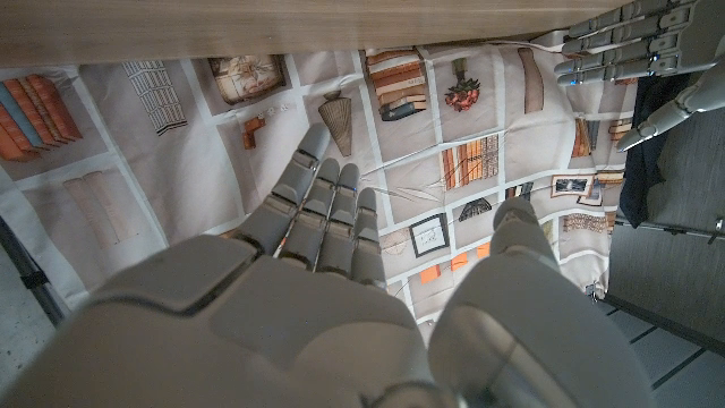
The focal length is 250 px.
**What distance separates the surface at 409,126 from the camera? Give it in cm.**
About 62.9 centimetres from the camera.

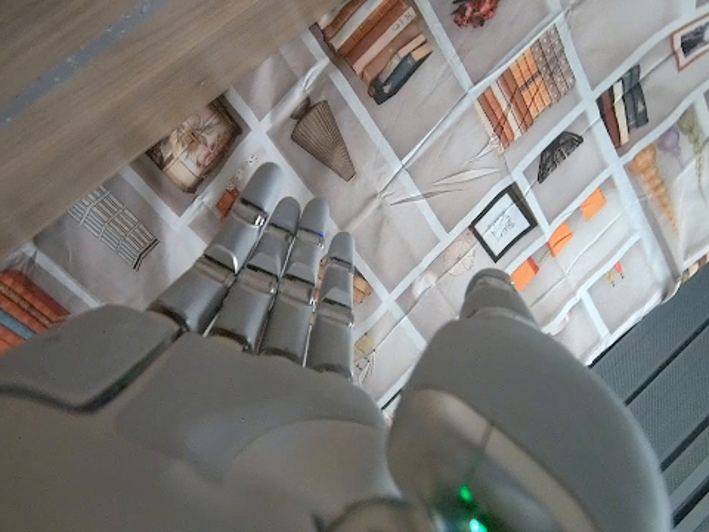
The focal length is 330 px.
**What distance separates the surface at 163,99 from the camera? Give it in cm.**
About 37.3 centimetres from the camera.

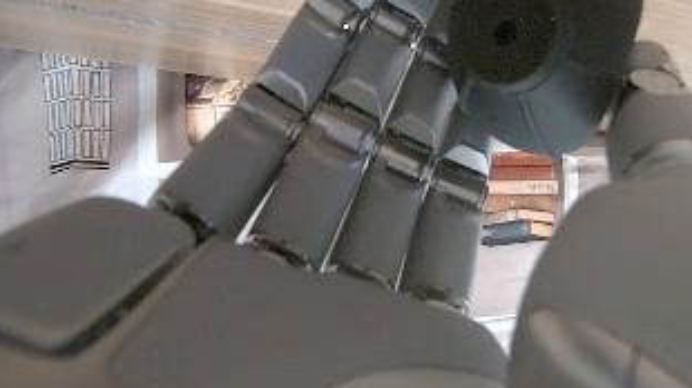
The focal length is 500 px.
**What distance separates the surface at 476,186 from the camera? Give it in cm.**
About 12.3 centimetres from the camera.

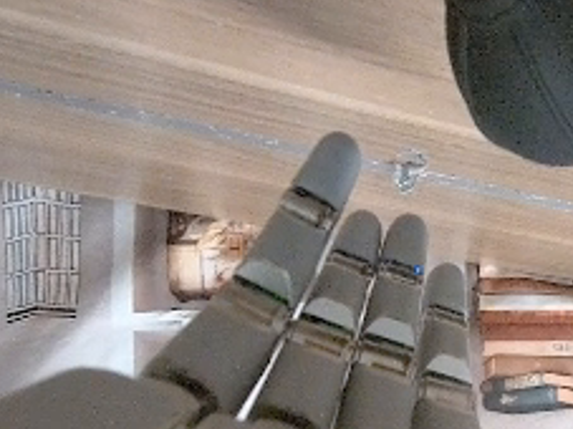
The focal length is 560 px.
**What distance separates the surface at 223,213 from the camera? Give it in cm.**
About 57.3 centimetres from the camera.

